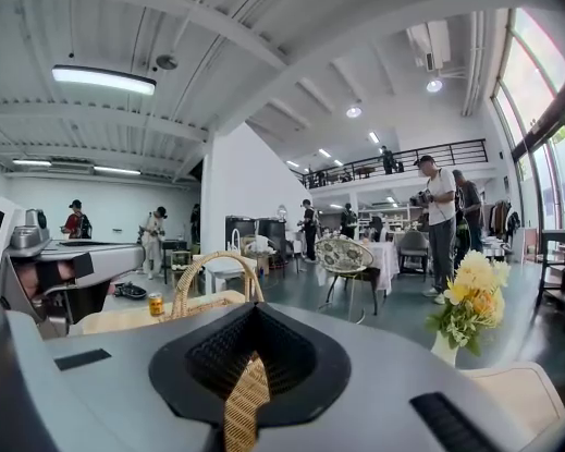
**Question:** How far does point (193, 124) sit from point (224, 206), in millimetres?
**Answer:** 1482 millimetres

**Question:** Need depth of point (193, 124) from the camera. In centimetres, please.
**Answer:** 214.8 centimetres

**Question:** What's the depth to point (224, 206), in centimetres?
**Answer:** 227.5 centimetres

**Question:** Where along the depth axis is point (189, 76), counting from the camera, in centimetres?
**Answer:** 126.3 centimetres

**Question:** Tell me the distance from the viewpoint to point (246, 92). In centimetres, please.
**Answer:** 158.8 centimetres

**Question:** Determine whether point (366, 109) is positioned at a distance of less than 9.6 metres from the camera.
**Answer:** yes

